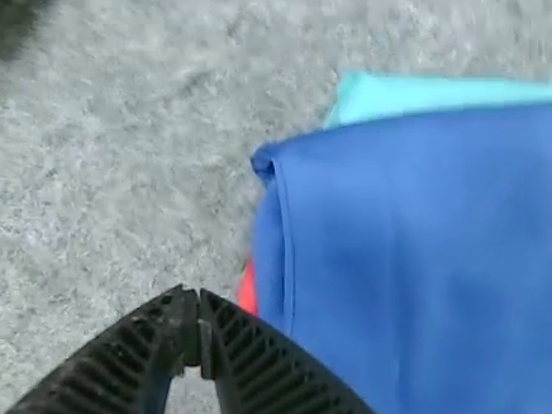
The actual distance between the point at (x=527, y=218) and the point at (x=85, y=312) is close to 191 mm.
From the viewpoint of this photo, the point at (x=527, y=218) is 241 mm away.
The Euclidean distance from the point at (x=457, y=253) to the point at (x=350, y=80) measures 84 mm.
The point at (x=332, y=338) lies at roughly 220 mm from the camera.
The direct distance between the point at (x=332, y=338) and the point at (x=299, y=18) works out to 135 mm.
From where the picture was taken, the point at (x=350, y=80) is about 247 mm away.
